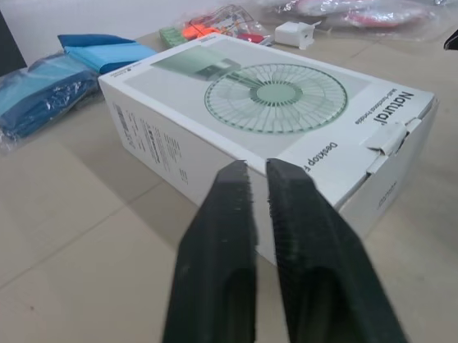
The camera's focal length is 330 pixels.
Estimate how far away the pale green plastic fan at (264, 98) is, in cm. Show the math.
Real span ≈ 10.3 cm
Edges: (205, 98), (346, 98)
Span in the image = 346 − 205 = 141 px
Depth = focal length × real span ÷ span in the image = 330 × 10.3 ÷ 141 = 24.1 cm
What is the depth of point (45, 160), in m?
0.333
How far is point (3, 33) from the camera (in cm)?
56.3
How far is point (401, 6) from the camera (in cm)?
53.5
